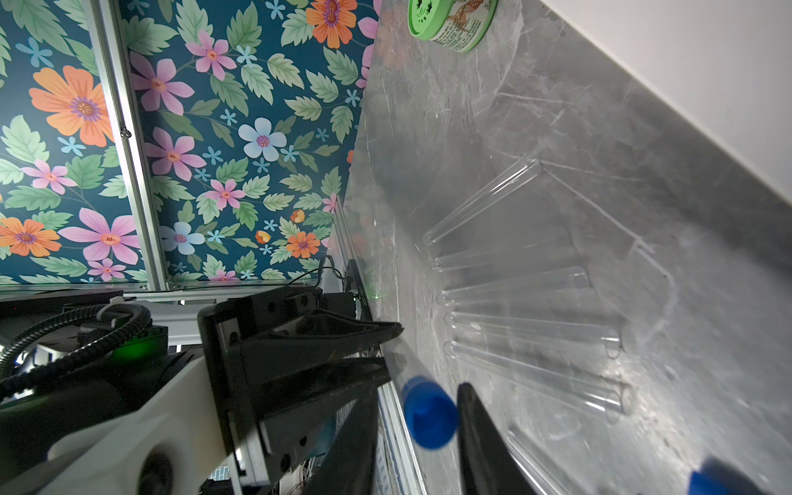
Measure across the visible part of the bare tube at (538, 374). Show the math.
True size ≈ 13.5 cm
Endpoints: (452, 339), (623, 410)
Apparent size = √((623 - 452)² + (410 - 339)²) = 185 px
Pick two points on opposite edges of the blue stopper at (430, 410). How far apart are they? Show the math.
True size ≈ 1.6 cm
Endpoints: (405, 419), (454, 403)
Apparent size = √((454 - 405)² + (419 - 403)²) = 52 px
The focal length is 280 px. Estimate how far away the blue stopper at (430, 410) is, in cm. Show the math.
Depth = focal length · true size / apparent size = 280 · 1.6 / 52 = 8.6 cm
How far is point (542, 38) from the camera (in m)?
0.191
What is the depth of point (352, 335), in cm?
17.0
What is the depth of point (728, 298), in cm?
11.1
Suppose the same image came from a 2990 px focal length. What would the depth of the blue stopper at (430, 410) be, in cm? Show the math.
Depth = focal length · true size / apparent size = 2990 · 1.6 / 52 = 92.0 cm
